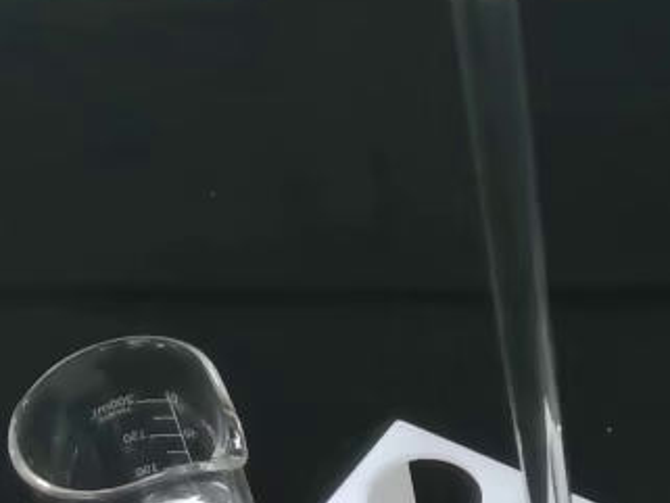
Could you estimate how far point x=34, y=72 is from the camera? Answer: 76.8 centimetres
What's the spatial distance between point x=345, y=51 and point x=34, y=72? Answer: 19.5 centimetres
how far between point x=184, y=364 and point x=76, y=201 Answer: 26.5 centimetres
I need to know: is point x=184, y=364 nearer the camera than point x=345, y=51 is? Yes or no? Answer: yes
Report the depth value at point x=170, y=474. Answer: 36.2 centimetres
I'm checking: point x=76, y=201 further than 30 centimetres from the camera? Yes or no? Answer: yes
I want the one farther from the camera, point x=270, y=241 or point x=99, y=368. Answer: point x=270, y=241
What distance is there between point x=270, y=241 and point x=99, y=368? Answer: 19.7 centimetres
